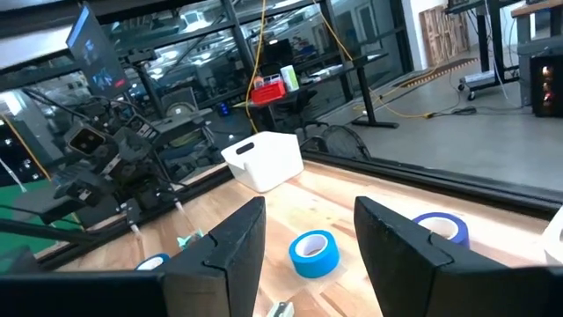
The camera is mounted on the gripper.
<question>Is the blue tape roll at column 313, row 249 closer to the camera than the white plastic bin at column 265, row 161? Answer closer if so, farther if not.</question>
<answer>closer</answer>
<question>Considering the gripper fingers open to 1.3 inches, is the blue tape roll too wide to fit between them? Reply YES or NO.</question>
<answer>YES</answer>
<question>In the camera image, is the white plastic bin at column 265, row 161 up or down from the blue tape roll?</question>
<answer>up</answer>
